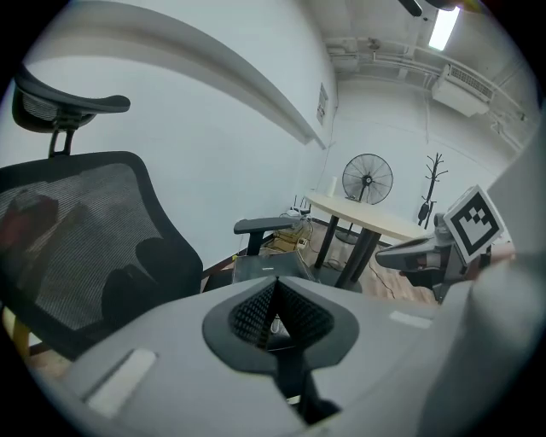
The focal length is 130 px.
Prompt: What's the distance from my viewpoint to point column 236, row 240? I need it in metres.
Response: Around 1.121 metres

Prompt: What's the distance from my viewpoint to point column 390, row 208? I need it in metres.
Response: Around 1.772 metres

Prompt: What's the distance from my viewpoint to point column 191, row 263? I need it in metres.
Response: Around 0.392 metres

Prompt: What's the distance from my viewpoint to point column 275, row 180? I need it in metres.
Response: Around 1.342 metres

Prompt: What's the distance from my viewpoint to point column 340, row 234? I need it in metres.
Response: Around 2.159 metres

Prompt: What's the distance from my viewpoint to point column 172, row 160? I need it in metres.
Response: Around 0.498 metres

